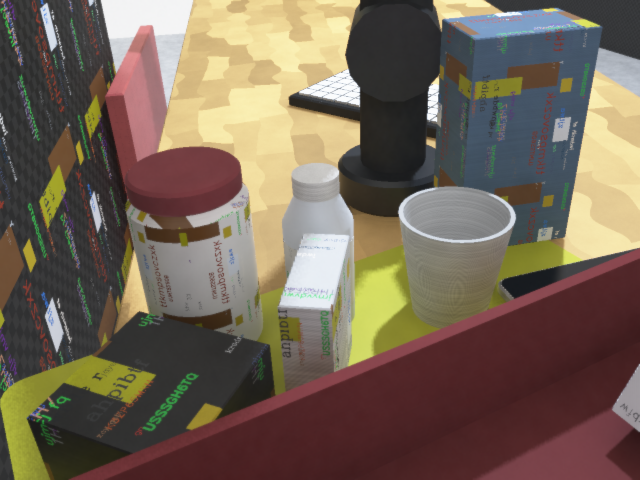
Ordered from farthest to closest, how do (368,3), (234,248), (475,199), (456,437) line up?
1. (368,3)
2. (475,199)
3. (234,248)
4. (456,437)

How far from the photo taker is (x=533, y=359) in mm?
373

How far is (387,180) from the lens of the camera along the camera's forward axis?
22.40 inches

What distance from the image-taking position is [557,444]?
1.170 feet

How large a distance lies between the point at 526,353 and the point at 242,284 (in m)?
0.172

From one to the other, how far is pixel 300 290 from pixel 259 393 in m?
0.067

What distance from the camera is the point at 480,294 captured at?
43.0cm

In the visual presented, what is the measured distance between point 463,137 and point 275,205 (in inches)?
7.94

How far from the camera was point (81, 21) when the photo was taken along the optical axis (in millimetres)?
1428

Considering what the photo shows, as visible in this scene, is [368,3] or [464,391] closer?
[464,391]

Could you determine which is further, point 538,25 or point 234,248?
point 538,25

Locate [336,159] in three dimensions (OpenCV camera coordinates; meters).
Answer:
(0.017, -0.085, 0.694)

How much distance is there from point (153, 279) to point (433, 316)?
0.611 ft

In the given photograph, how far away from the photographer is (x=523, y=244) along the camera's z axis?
21.06 inches

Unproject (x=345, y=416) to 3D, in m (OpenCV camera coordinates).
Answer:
(0.012, 0.085, 0.316)

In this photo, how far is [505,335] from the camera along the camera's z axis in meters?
0.349

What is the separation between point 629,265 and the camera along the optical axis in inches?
14.83

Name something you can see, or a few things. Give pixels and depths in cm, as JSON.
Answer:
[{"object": "jar", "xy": [195, 239], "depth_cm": 37.1}]
